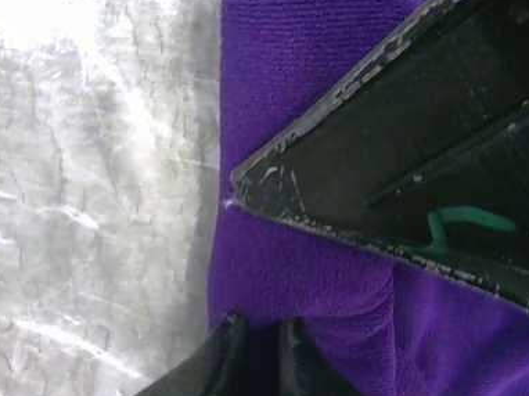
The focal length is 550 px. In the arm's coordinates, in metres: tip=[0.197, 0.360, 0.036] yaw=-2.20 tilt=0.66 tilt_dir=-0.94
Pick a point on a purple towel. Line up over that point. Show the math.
Purple towel: at (429, 348)
Going straight down, the gripper lands at: (262, 323)
Offset right in the picture ~ 0.062 m
Offset up in the picture ~ -0.022 m
Picture right, in the arm's axes = (cos(yaw), sin(yaw)) = (cos(-2.20), sin(-2.20)) = (-0.589, -0.808)
Picture up, in the arm's axes = (-sin(yaw), cos(yaw)) = (0.808, -0.589)
Move = offset right * picture right + offset up * picture up = 0.062 * (-0.589, -0.808) + (-0.022) * (0.808, -0.589) = (-0.054, -0.037) m
Goal = tip + move = (0.197, 0.360) + (-0.054, -0.037) = (0.143, 0.323) m
Length of the move = sqrt((-0.054)**2 + (-0.037)**2) = 0.065 m
Lined up to begin with (within 0.02 m)? 0.065 >= 0.02, so no
